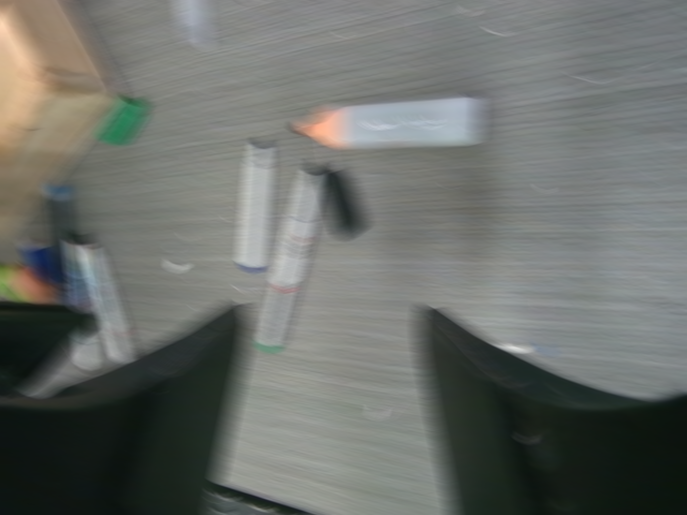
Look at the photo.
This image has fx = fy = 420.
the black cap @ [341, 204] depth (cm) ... 24.9
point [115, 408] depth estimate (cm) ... 6.3
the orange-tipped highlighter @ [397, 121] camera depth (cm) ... 22.1
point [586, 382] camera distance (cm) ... 22.3
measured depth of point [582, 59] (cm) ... 19.3
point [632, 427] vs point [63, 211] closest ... point [632, 427]
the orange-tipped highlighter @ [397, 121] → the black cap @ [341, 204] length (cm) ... 5.7
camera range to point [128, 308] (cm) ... 36.0
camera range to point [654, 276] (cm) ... 20.0
